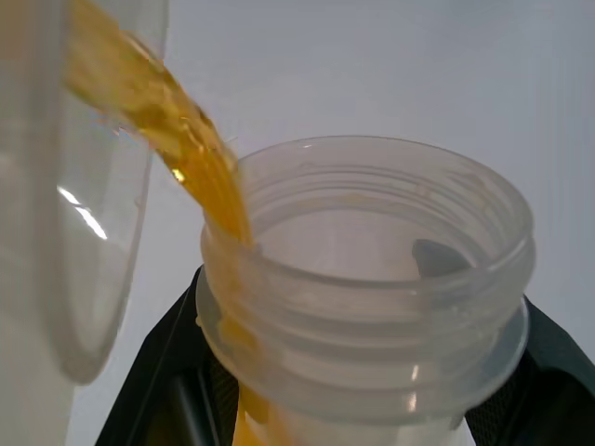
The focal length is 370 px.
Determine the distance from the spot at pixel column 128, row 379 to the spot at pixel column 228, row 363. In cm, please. ~1.7 centimeters
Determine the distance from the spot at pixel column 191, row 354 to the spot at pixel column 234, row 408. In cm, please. ~1.6 centimeters
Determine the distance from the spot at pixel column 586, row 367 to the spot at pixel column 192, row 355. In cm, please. ~6.8 centimeters
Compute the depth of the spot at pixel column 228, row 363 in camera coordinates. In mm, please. Depth: 67 millimeters.
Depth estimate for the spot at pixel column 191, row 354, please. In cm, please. I'd say 6.4 centimeters.
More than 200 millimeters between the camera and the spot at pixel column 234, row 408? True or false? False.
